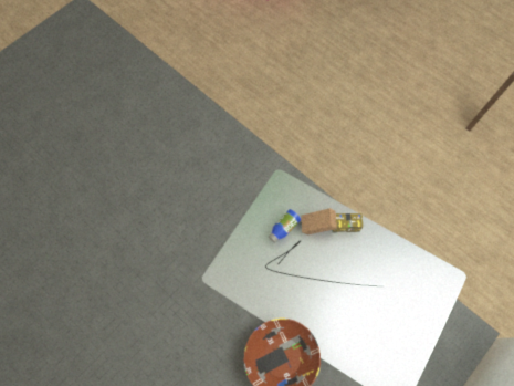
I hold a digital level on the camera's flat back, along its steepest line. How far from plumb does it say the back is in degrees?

67 deg.

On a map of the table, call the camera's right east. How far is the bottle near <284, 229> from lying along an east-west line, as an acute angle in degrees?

47 deg.

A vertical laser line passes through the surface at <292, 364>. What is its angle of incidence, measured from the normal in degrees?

1 deg.

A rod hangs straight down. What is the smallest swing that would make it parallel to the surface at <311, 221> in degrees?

54 deg.

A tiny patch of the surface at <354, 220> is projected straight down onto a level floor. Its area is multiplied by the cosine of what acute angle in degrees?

2 deg.

